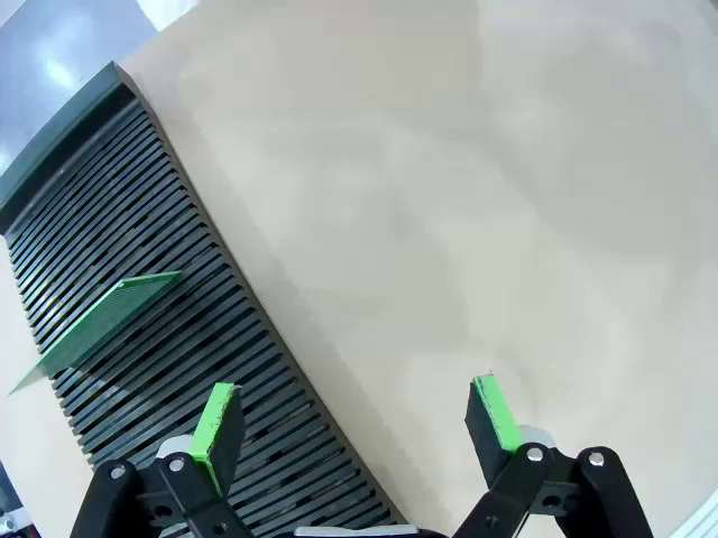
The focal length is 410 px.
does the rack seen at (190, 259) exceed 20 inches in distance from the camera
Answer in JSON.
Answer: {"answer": false}
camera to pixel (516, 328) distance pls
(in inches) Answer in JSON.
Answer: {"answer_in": 9.3}
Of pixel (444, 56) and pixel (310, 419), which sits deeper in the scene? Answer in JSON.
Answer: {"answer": "pixel (444, 56)"}
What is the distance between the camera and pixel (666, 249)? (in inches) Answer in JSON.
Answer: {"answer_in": 9.1}
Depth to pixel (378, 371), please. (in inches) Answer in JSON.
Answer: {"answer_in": 9.5}
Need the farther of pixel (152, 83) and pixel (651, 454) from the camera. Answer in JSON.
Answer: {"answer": "pixel (152, 83)"}
